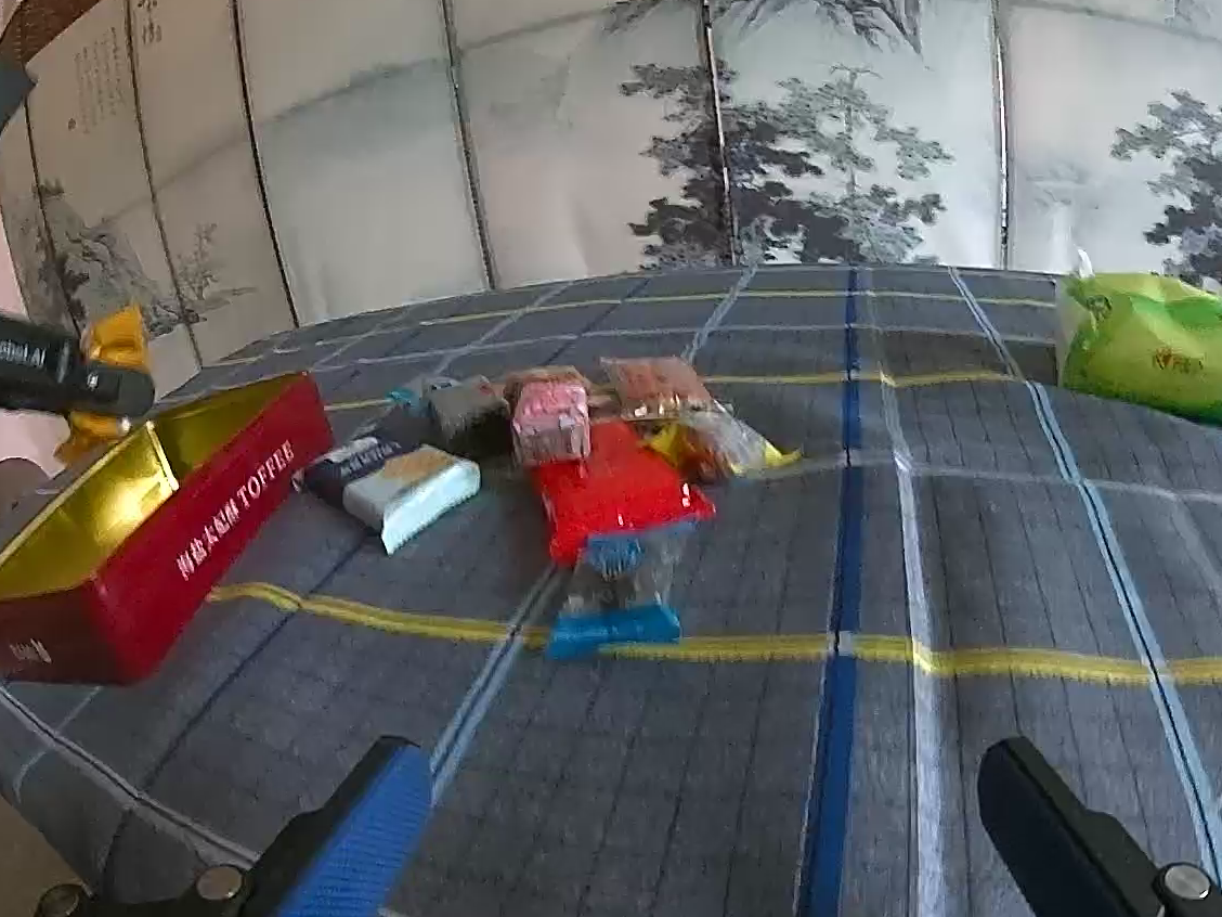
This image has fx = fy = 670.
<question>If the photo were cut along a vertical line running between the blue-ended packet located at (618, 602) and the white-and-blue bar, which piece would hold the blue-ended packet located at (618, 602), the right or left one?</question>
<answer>right</answer>
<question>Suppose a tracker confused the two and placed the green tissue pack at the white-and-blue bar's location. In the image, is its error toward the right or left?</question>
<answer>left</answer>
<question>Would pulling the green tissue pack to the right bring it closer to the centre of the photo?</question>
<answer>no</answer>
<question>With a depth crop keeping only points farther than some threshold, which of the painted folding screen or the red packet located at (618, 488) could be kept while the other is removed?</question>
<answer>the painted folding screen</answer>
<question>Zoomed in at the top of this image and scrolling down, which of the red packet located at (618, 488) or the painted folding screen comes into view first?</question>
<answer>the painted folding screen</answer>
